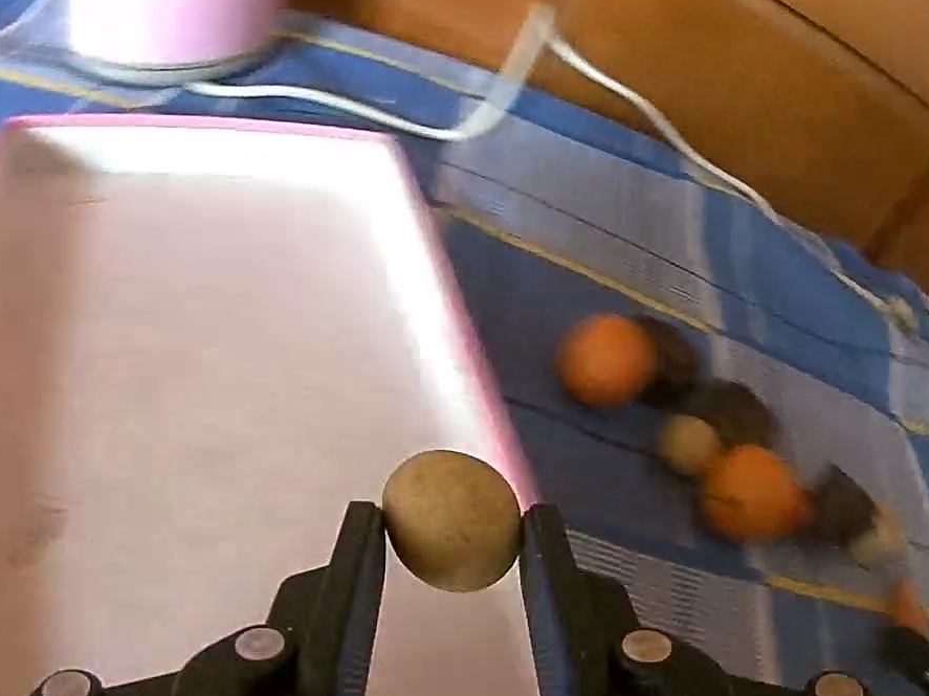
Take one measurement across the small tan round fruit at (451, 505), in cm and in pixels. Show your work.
True span ≈ 2.7 cm
Endpoints: (451, 450), (451, 592)
Apparent span = 592 - 450 = 142 px
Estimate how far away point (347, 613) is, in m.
0.080
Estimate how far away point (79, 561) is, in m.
0.153
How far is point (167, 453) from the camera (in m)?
0.185
